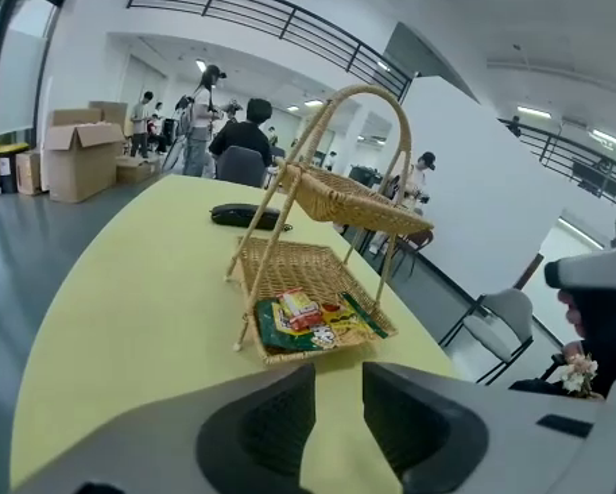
Find the depth of the spot at <395, 128>.
=> 4.121 m
Measure how far the spot at <403, 227> and the spot at <240, 359> are from each other.
=> 0.259 m
From where the camera is, is the spot at <202, 296> the more distant one compared to the spot at <403, 227>? (yes/no)
=> yes
